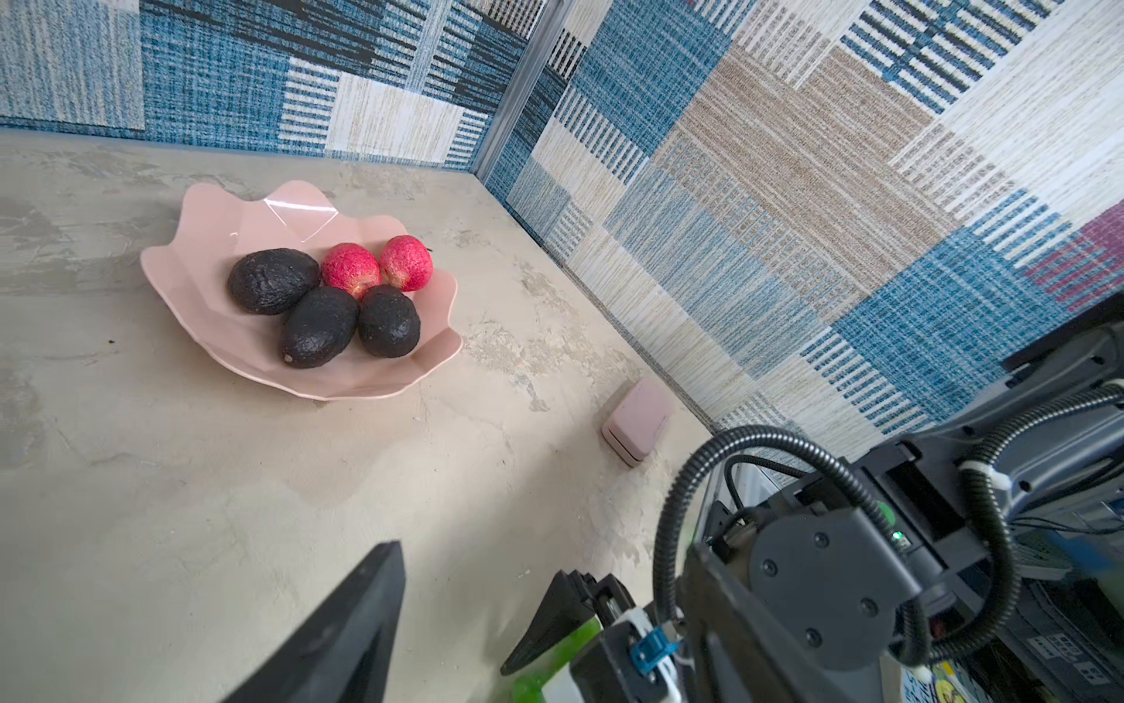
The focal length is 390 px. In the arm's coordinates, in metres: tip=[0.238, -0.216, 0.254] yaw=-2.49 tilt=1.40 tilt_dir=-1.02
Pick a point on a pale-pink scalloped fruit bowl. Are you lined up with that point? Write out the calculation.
Pale-pink scalloped fruit bowl: pixel (200, 244)
Spot straight below the gripper: below the image
Gap right in the image ≈ -0.218 m
Gap up in the image ≈ 0.265 m
Image right, in the arm's axes = (cos(yaw), sin(yaw)) = (cos(-2.49), sin(-2.49)) = (-0.795, -0.606)
Image up, in the arm's axes = (-sin(yaw), cos(yaw)) = (0.606, -0.795)
Move = gap right * image right + gap up * image up = -0.218 * (-0.795, -0.606) + 0.265 * (0.606, -0.795) = (0.334, -0.079) m
Target = tip + move = (0.238, -0.216) + (0.334, -0.079) = (0.572, -0.295) m
Distance to move = sqrt(0.334^2 + (-0.079)^2) = 0.343 m
Lined up (within 0.02 m)? 0.343 >= 0.02, so no
